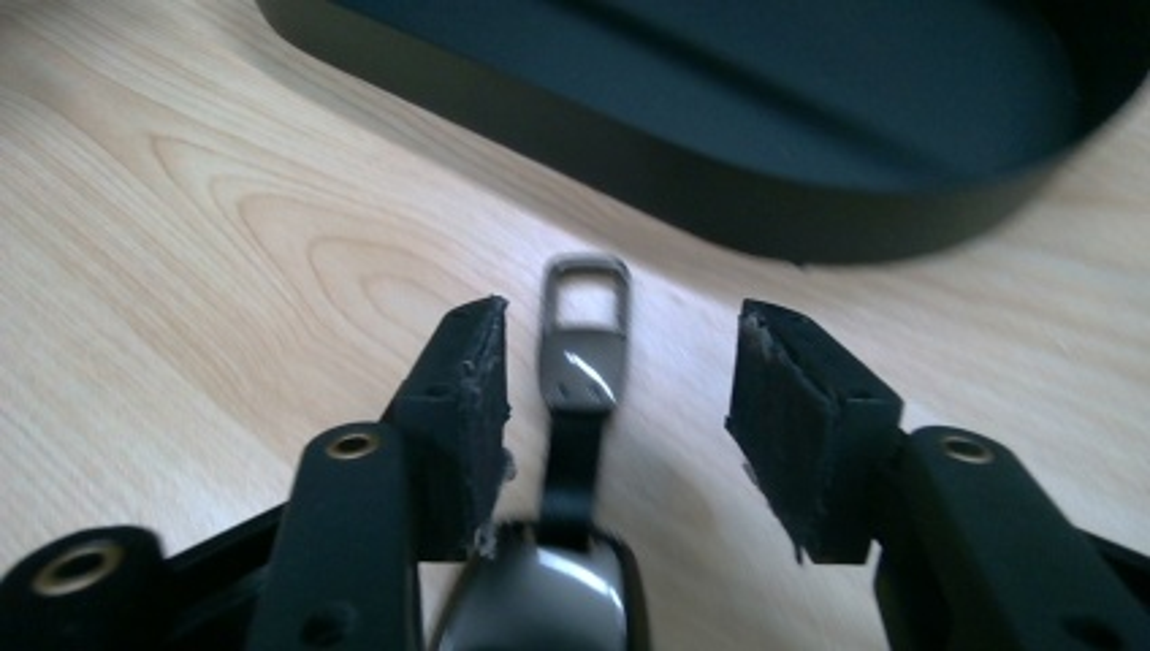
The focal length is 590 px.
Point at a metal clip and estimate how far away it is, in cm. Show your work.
Position in the image: (581, 348)
Opposite edges: (541, 334), (627, 334)
Size in the image = 627 - 541 = 86 px
Physical size ~ 2.1 cm
Distance from the camera = focal length * physical size / size in the image = 590 * 2.1 / 86 = 14.4 cm
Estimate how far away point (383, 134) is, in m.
0.180
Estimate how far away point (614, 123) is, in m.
0.137
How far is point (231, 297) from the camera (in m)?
0.156
